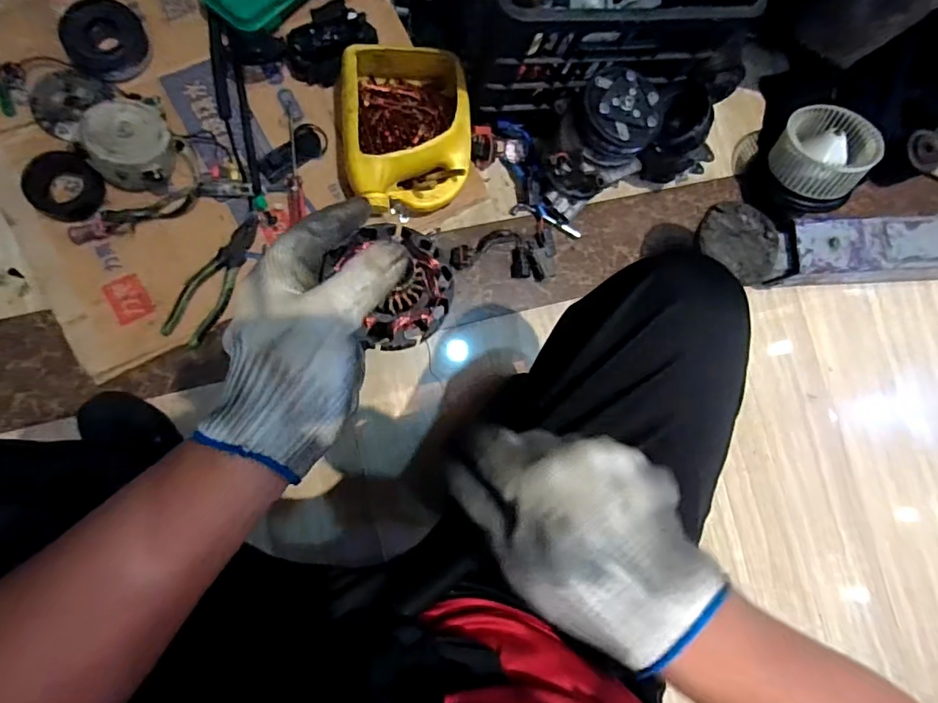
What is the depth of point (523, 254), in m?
0.816
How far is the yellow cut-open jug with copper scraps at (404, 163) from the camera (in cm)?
78.3
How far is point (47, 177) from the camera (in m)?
0.713
